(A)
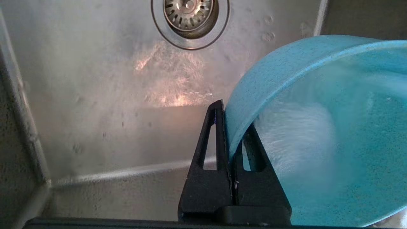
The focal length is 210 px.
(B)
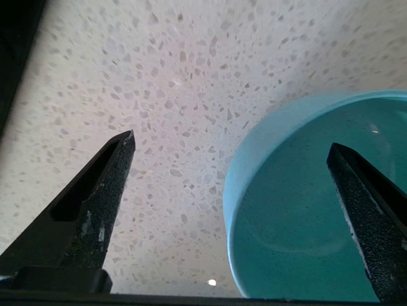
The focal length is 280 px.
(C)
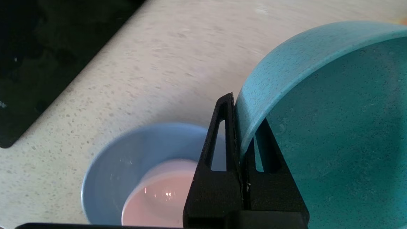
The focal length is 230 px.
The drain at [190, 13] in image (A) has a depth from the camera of 11.6 inches.
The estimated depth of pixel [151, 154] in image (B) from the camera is 5.6 inches.
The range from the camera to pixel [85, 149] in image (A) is 12.5 inches.
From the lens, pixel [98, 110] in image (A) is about 11.9 inches away.
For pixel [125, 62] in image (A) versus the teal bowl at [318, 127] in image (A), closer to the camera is the teal bowl at [318, 127] in image (A).
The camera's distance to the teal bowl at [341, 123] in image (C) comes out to 5.6 inches.
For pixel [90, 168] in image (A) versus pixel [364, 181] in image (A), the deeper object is pixel [90, 168] in image (A).
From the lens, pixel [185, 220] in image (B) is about 6.2 inches away.
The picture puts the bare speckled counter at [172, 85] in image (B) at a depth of 5.3 inches.
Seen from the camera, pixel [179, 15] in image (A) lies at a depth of 11.5 inches.
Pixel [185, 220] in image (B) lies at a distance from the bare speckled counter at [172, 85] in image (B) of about 3.0 inches.
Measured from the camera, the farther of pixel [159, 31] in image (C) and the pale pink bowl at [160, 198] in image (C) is the pale pink bowl at [160, 198] in image (C).
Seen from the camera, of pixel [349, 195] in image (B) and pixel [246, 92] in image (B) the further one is pixel [246, 92] in image (B).
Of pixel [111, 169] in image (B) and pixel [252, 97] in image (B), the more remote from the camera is pixel [252, 97] in image (B).
